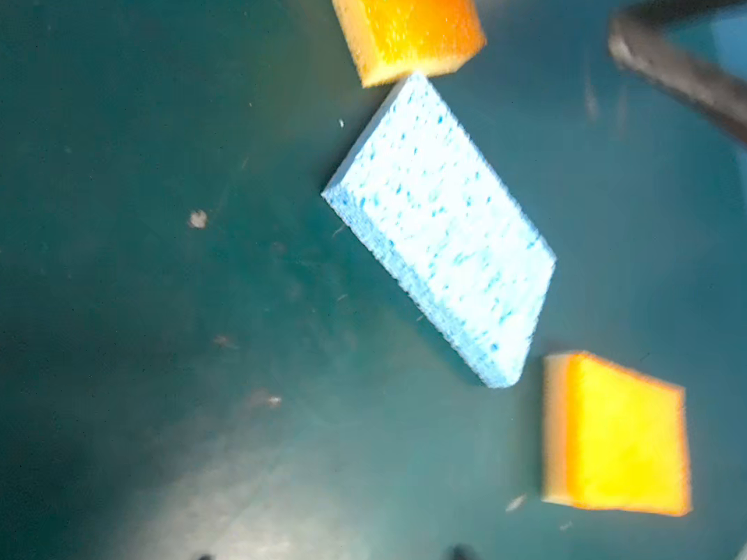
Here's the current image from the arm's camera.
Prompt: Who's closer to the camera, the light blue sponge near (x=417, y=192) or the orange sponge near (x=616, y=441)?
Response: The light blue sponge

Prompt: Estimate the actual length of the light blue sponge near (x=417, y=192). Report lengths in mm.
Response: About 119 mm

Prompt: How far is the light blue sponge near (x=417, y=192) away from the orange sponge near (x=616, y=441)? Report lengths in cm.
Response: About 16.9 cm

